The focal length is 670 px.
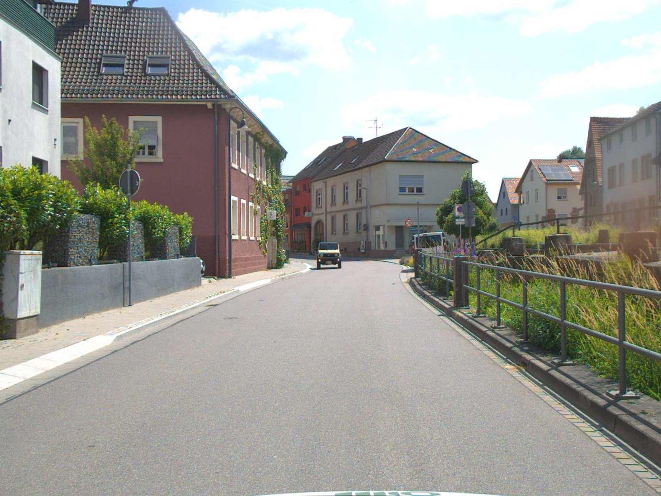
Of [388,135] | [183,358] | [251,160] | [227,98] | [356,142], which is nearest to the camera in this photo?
[183,358]

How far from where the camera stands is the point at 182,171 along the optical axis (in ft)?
94.8

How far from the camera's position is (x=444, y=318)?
13660mm

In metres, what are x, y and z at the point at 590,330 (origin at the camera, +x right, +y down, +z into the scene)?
(2.87, 0.87, 7.28)

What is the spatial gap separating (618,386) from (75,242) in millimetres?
10493

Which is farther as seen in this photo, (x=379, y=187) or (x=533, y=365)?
(x=379, y=187)

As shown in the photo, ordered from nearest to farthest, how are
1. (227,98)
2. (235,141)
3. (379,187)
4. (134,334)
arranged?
(134,334) → (227,98) → (235,141) → (379,187)

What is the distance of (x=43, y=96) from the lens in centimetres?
2250

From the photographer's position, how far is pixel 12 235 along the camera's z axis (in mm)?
10237

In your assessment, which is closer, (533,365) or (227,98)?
(533,365)

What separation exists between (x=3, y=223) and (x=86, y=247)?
4.12 metres

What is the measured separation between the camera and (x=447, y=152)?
64487 mm

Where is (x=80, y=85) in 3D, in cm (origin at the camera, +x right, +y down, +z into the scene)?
(-1054, -653, 2848)

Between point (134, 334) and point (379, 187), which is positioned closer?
point (134, 334)

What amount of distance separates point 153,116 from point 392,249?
3694 cm

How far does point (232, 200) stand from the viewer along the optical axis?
101ft

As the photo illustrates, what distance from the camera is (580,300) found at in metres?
8.95

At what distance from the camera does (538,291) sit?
34.1ft

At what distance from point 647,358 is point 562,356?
264 centimetres

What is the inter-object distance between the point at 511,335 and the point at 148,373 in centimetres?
545

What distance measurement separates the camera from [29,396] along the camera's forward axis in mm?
6768

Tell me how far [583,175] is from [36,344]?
6398 cm

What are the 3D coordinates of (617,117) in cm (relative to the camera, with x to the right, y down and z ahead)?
(2777, -1206, 6365)
